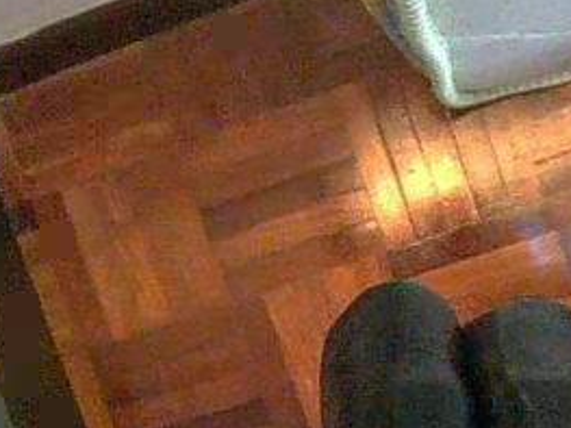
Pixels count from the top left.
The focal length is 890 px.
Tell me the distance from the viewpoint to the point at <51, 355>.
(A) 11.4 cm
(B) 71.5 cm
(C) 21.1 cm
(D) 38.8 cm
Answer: (B)
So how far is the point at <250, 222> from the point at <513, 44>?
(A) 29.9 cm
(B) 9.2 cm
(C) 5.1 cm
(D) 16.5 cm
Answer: (A)
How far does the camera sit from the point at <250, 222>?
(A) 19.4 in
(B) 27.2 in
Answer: (B)
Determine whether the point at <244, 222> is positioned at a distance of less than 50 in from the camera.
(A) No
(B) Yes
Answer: (B)
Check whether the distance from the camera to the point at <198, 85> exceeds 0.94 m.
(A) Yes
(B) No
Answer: (B)
